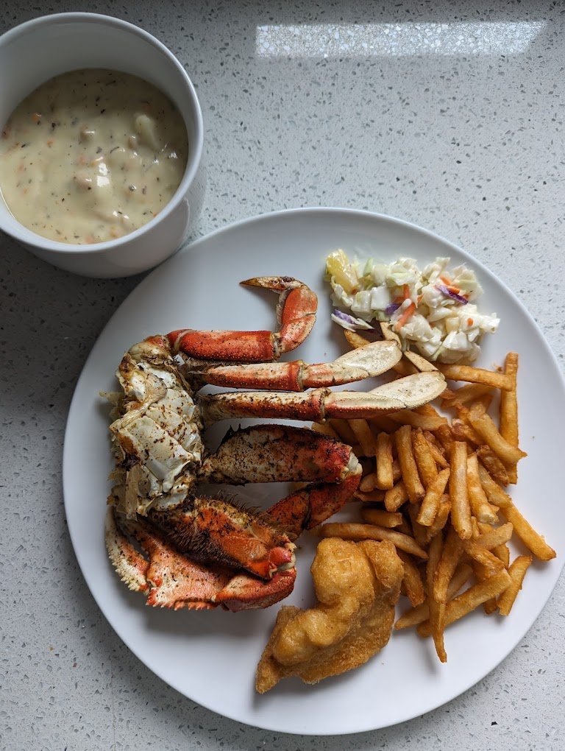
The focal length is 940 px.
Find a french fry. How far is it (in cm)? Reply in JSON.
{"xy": [510, 411], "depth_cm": 50.4}
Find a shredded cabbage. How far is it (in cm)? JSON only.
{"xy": [413, 302], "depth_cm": 50.2}
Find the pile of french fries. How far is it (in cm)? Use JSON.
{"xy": [446, 496], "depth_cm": 49.3}
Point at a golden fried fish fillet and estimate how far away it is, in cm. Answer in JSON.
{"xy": [336, 614], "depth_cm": 48.2}
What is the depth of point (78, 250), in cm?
43.8
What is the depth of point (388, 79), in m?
0.536
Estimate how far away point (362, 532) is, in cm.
50.0
